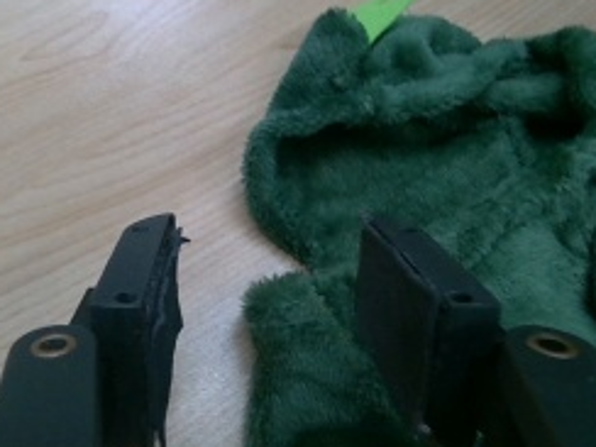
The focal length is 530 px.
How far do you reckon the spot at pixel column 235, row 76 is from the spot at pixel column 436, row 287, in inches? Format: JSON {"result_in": 5}
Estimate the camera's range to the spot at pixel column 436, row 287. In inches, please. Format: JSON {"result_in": 3}
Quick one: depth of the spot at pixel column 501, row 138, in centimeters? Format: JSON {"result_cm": 17}
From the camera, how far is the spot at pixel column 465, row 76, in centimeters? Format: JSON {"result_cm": 16}
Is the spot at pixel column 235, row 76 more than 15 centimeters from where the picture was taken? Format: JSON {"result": true}
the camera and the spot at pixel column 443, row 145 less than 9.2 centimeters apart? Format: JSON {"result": false}
